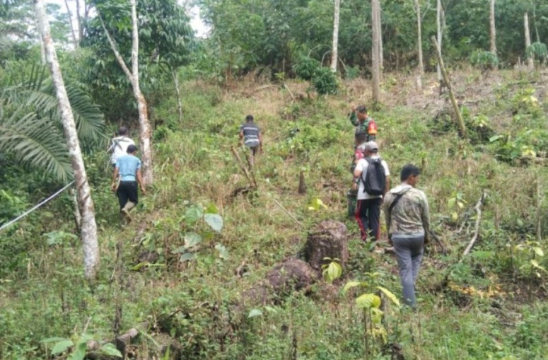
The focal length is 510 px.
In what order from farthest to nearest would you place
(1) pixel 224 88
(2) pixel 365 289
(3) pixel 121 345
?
(1) pixel 224 88
(2) pixel 365 289
(3) pixel 121 345

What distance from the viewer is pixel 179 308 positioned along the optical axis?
4.99 metres

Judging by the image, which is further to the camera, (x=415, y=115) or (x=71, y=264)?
(x=415, y=115)

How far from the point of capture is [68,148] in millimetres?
6469

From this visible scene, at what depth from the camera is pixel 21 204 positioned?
8164 millimetres

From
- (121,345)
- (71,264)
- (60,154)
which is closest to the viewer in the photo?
(121,345)

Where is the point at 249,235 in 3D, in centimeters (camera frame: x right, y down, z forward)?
(-35, 81, 744)

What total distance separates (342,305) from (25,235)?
5223 mm

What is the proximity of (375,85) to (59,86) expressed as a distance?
10.1 meters

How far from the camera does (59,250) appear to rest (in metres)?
7.20

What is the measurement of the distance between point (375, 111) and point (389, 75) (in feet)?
16.5

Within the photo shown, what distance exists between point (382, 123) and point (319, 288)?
7.72m

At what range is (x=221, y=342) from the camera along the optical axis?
4715mm

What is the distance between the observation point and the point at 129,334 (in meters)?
4.30

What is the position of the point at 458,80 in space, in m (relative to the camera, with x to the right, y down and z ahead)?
(5.72, -3.07, 15.72)

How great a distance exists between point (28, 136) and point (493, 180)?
7764 millimetres

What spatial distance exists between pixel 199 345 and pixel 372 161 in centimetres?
348

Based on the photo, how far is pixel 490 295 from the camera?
577 cm

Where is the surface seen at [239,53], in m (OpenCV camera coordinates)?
(-1.26, -4.59, 18.42)

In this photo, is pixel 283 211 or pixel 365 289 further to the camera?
pixel 283 211

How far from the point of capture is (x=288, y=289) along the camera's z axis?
5.73 m

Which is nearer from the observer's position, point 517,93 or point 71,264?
point 71,264

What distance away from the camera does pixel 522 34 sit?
76.0ft
